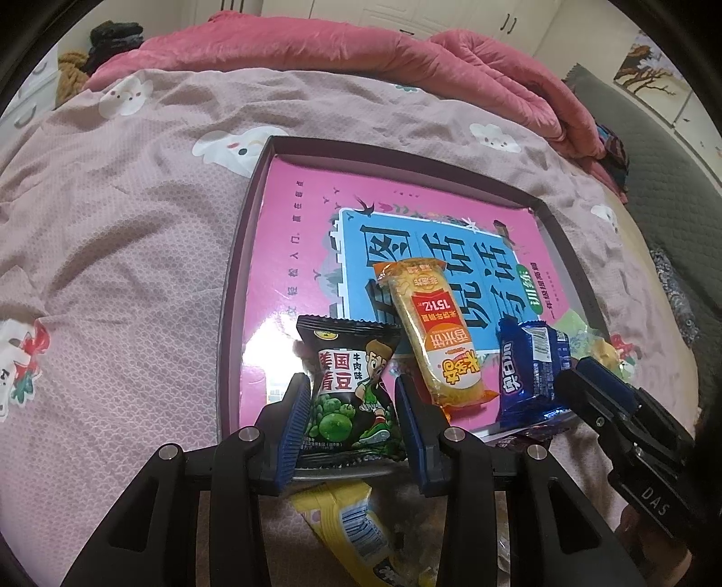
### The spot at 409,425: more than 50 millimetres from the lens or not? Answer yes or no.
yes

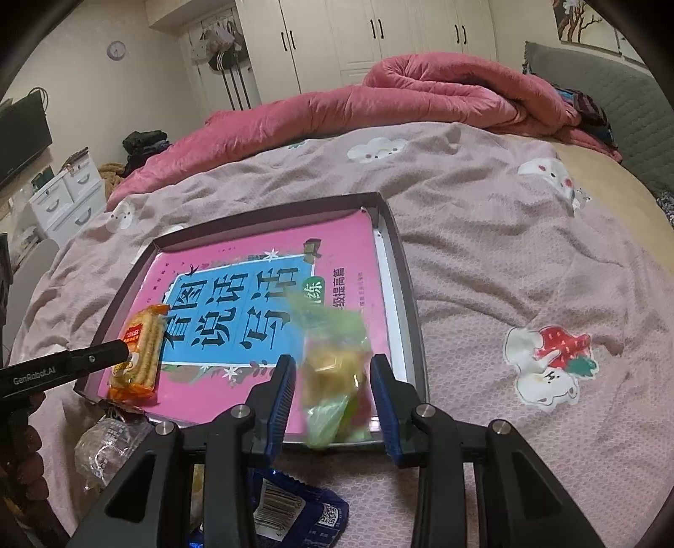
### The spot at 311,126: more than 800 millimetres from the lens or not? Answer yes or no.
no

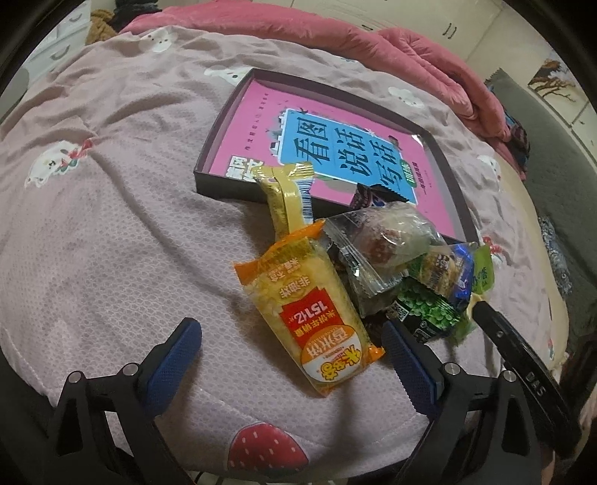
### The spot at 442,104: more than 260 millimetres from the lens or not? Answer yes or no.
yes

